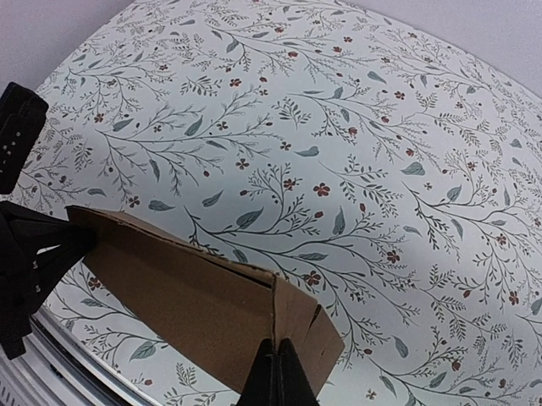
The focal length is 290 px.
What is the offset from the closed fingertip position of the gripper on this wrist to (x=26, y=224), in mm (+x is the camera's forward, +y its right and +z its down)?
(42, -155, -38)

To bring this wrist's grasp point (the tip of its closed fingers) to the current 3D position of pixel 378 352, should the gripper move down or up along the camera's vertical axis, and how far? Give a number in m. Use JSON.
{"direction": "down", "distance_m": 0.094}

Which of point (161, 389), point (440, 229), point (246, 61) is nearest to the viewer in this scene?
point (161, 389)

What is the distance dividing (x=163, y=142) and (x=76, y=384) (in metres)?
0.307

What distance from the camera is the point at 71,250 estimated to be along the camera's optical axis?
178mm

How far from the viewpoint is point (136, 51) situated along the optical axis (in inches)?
16.67

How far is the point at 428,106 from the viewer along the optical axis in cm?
36.5

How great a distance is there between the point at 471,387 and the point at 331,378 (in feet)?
0.542

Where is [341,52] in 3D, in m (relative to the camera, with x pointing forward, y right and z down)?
(0.408, 0.110, -0.235)

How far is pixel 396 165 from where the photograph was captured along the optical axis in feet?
1.061

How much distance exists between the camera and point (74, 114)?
36.8cm

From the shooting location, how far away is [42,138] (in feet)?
1.155

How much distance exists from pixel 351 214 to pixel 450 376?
0.212 m

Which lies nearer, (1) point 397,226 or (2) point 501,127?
(1) point 397,226

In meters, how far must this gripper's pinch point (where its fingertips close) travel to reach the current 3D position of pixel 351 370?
0.192

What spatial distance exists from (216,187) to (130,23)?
0.451m

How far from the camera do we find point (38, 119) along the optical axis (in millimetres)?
106

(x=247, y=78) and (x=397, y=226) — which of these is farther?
(x=247, y=78)

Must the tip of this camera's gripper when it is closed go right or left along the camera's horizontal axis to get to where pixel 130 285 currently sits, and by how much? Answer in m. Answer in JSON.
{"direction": "left", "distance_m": 0.092}

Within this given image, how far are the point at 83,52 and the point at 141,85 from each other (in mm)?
221

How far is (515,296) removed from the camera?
0.252 metres

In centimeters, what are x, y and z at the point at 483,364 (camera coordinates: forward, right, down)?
(22.4, 23.5, 18.2)

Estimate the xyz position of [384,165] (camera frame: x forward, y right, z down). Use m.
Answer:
(0.323, 0.133, -0.042)

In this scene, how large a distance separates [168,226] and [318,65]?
0.306 metres

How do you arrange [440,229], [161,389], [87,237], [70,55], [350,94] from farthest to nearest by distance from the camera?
[70,55] → [350,94] → [440,229] → [161,389] → [87,237]

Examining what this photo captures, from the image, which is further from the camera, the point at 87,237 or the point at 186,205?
the point at 186,205

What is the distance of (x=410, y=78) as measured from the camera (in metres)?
0.388
